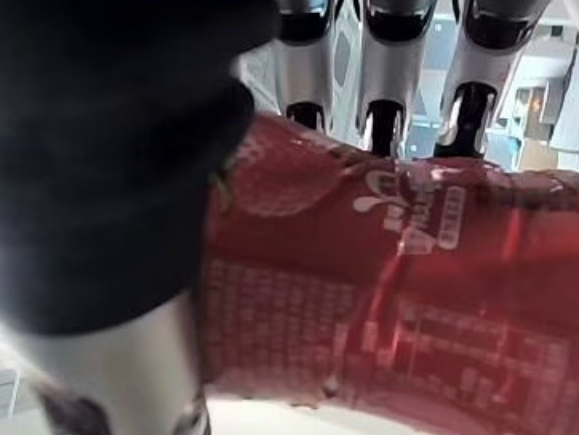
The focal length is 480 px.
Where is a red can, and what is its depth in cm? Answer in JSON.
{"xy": [442, 296], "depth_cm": 8.4}
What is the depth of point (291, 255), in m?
0.085
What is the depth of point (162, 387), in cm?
7.5
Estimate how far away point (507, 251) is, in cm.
8.5
